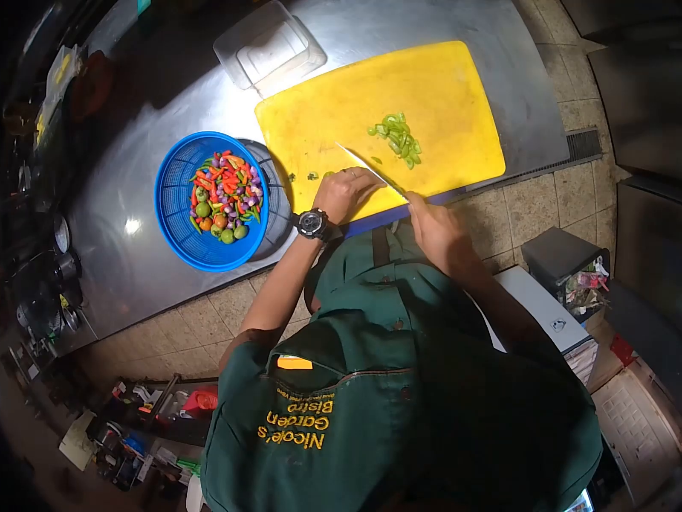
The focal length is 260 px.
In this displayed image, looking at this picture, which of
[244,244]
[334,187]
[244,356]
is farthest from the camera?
[244,244]

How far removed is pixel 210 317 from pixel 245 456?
176.0 centimetres

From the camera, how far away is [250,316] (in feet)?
1.250

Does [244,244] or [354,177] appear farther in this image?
[244,244]

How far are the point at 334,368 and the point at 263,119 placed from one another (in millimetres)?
458

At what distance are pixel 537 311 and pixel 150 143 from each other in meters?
1.493

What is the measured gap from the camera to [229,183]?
0.501m

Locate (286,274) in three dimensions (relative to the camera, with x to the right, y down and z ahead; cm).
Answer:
(-8.7, 2.9, 40.9)

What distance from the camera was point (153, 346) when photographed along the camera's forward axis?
194.4 centimetres

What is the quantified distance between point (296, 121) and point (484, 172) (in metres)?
0.384

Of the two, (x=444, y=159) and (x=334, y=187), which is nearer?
(x=334, y=187)

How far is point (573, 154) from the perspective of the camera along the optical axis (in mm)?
1027

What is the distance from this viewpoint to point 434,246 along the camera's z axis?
363 mm

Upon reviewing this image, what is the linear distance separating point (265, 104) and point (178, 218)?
1.013ft

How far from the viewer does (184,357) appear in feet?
6.204

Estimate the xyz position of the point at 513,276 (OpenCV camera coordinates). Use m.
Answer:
(0.871, 0.107, 1.116)

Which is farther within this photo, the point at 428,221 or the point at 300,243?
the point at 300,243

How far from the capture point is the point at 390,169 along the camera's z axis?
47.0cm

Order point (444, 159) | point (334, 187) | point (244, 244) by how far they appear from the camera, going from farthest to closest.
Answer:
1. point (244, 244)
2. point (444, 159)
3. point (334, 187)

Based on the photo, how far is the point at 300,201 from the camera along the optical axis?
510 millimetres

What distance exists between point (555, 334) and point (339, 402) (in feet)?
3.482

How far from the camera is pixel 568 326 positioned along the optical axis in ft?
2.509

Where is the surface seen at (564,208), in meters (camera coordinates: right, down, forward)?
(1.374, -0.299, 1.157)
